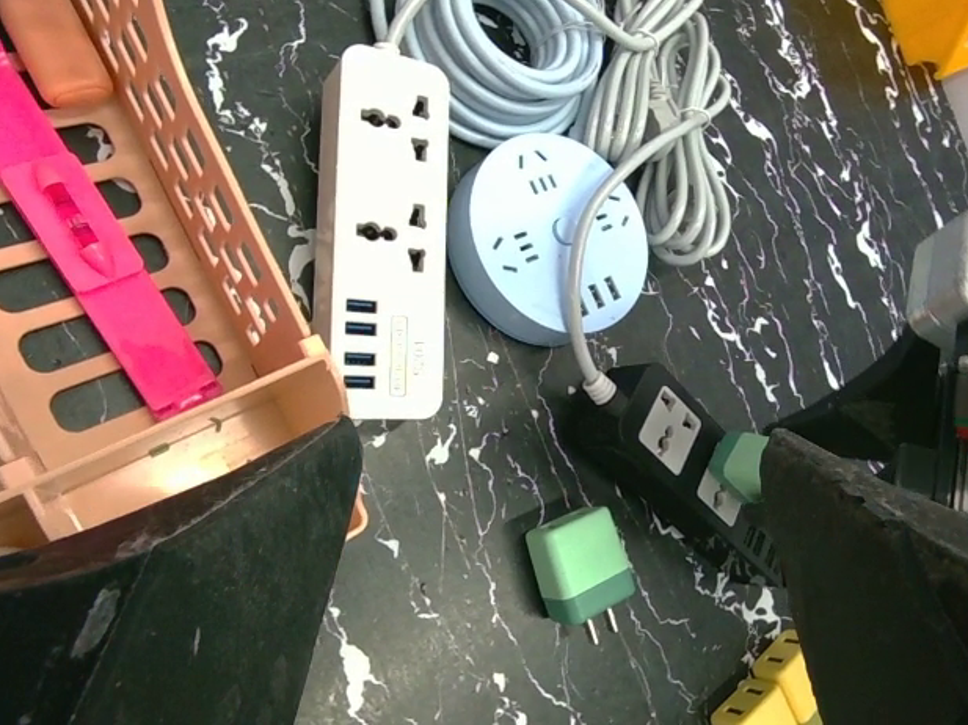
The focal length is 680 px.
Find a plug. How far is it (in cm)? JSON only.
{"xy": [733, 466], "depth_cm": 33.9}
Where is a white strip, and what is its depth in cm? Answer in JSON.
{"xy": [385, 256], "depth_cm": 28.4}
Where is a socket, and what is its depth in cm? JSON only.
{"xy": [664, 433], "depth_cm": 34.2}
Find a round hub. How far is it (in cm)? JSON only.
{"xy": [549, 239], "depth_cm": 34.2}
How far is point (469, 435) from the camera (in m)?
0.33
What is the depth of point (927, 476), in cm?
23.4
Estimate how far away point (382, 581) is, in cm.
29.5
